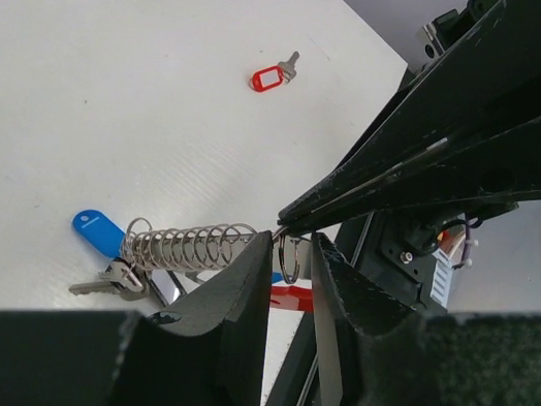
Operator: How far does the red clip at pixel (294, 297) sit from the silver coil at pixel (190, 245) in meters? Number only.
Robot: 0.071
Operator: At what distance from the camera does the red-tagged key at pixel (268, 79) appear in meters? Number only.
Robot: 0.453
Operator: Could you tell me how far apart the red-tagged key at pixel (268, 79) and point (193, 241) really are in meters? Number only.
Robot: 0.291
Operator: Which sits further from the lens, the silver key at pixel (107, 283) or the silver coil at pixel (190, 245)?
Robot: silver key
Operator: I need to know which is nearer the camera, the red clip at pixel (294, 297) or the blue-headed key at pixel (91, 229).
Robot: red clip
Operator: Estimate the depth separation of point (535, 248) relative to point (411, 185). [meters] Number only.
Robot: 0.491
